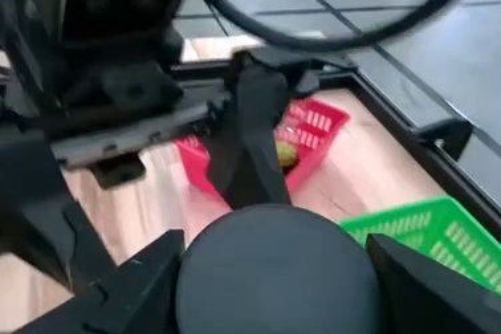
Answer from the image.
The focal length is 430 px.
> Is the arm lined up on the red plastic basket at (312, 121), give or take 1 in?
No.
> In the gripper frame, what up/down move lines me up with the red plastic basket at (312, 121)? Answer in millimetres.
Down: 51 mm.
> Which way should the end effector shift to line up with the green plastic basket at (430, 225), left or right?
Right.
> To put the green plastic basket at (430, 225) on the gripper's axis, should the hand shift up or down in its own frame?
Down.
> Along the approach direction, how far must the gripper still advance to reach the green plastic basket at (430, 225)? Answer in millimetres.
229 mm.
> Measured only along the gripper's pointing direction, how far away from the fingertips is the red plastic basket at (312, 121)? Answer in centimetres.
35.6 cm.
